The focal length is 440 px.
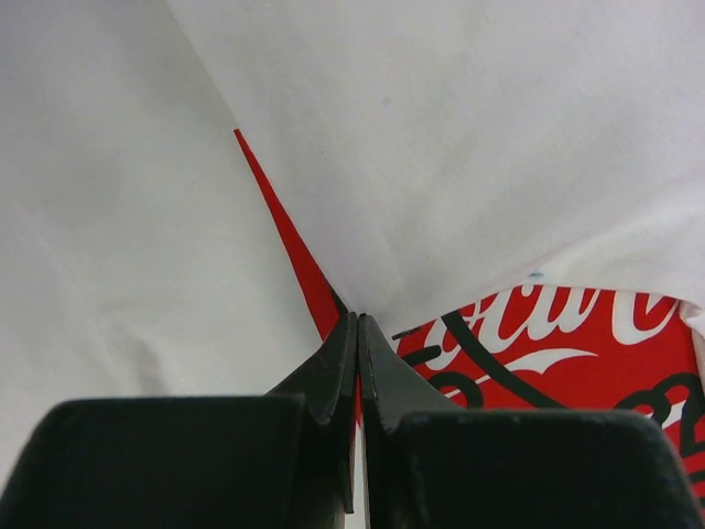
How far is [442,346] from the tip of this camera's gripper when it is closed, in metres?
0.051

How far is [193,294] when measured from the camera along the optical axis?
0.560ft

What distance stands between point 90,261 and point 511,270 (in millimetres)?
160

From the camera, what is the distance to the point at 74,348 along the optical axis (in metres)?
0.176

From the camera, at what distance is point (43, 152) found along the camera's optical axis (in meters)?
0.150

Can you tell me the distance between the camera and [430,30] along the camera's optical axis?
0.137 meters

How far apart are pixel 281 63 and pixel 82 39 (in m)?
0.065

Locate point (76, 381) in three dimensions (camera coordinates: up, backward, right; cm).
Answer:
(-4.7, -18.1, -12.1)

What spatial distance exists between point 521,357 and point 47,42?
20.9 cm

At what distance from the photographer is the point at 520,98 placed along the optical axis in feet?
0.474

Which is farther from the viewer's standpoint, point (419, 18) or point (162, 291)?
point (162, 291)

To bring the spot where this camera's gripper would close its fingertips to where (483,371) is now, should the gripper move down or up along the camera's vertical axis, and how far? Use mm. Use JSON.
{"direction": "down", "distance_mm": 26}

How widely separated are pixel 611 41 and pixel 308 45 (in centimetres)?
9.9

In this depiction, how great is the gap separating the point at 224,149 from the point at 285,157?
0.022 m

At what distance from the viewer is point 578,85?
0.474 ft

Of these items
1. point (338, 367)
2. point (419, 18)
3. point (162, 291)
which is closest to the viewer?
point (338, 367)

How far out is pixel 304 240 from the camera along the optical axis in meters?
0.163

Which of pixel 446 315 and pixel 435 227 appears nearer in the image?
pixel 435 227

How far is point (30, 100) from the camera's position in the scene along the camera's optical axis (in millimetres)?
144

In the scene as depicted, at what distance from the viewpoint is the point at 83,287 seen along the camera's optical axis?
0.549ft

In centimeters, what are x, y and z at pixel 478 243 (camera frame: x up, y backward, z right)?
(1.0, -15.8, 4.3)

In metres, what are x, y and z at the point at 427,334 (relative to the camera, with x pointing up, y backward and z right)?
(-0.026, -0.180, 0.028)

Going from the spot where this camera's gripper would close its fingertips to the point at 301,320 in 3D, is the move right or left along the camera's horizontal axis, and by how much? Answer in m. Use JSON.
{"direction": "left", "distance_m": 0.023}

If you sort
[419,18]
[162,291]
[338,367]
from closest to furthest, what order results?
[338,367] → [419,18] → [162,291]

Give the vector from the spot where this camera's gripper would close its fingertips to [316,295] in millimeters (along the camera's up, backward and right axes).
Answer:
(8, -24, -16)

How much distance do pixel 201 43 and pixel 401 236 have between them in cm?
9.3
